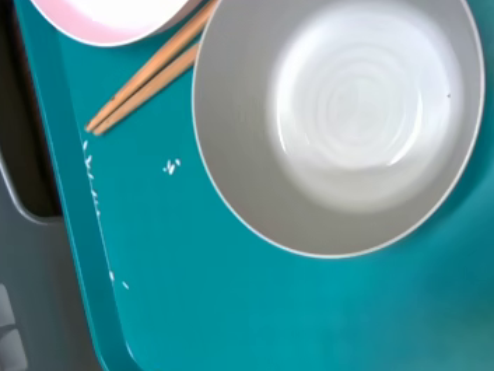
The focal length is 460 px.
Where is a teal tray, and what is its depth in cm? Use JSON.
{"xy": [442, 319], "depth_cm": 21.5}
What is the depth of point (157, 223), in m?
0.286
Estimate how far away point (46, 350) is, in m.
0.307
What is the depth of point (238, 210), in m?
0.212
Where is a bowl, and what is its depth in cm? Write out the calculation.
Location: (339, 83)
Endpoints: (195, 128), (477, 128)
Size in pixels = 477 − 195 = 282 px
Actual size ≈ 12.4 cm
Depth = focal length × actual size ÷ size in pixels = 460 × 12.4 ÷ 282 = 20.2 cm
